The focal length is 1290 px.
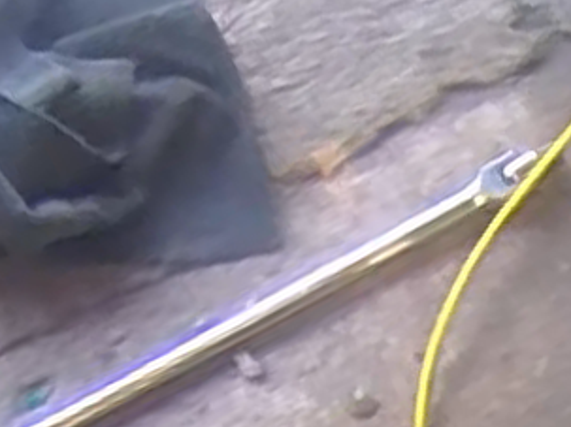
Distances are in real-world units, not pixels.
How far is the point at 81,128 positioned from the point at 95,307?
0.332ft

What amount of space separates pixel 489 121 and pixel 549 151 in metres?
0.063

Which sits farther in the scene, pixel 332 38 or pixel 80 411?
pixel 332 38

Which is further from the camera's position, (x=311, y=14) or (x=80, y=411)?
(x=311, y=14)

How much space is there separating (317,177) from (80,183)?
13.9cm

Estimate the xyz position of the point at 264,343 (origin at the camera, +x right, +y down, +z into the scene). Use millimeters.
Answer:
(-11, 73, 722)

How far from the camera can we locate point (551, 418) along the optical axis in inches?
27.29

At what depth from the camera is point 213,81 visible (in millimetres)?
765

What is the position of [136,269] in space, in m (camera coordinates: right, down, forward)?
(-0.084, 0.032, 0.743)

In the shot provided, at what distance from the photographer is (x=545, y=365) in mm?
708

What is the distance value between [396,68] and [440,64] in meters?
0.028

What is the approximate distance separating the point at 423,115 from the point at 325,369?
174 mm

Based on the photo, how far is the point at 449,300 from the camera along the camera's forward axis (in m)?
0.720

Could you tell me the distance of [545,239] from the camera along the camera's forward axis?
73.7cm

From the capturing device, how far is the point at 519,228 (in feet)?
2.430

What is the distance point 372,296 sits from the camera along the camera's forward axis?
2.408 ft

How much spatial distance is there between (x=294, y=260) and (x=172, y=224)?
7.3cm

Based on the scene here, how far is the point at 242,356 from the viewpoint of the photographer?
71.8 centimetres

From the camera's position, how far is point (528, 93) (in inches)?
31.16

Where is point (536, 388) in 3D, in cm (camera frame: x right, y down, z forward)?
(13.8, 9.7, 70.2)
